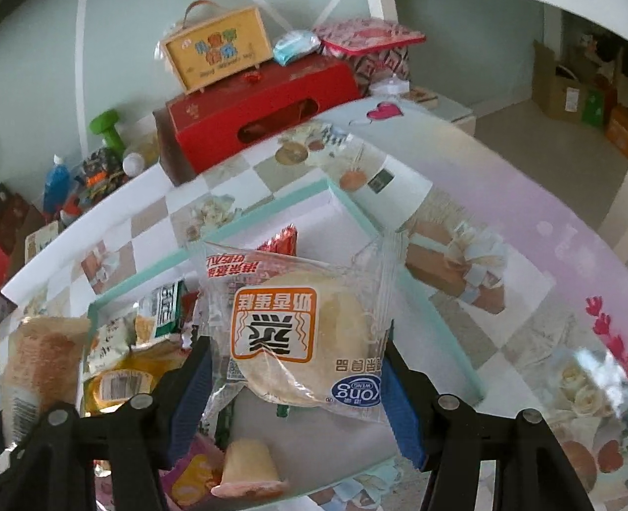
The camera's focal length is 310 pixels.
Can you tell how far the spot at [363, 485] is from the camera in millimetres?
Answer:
The spot at [363, 485] sits about 150 millimetres away.
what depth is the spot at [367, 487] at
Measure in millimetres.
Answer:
Roughly 148 millimetres from the viewpoint.
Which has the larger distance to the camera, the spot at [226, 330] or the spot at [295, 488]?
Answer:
The spot at [295, 488] is the more distant one.
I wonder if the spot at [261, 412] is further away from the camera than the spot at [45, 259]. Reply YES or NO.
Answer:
NO
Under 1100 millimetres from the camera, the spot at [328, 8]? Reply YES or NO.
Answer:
YES
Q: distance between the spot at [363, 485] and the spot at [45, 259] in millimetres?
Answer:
approx 531 millimetres
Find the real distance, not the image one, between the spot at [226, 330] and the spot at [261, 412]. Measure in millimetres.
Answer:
124 millimetres or so.
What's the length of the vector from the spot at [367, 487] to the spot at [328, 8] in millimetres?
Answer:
875 millimetres or so.
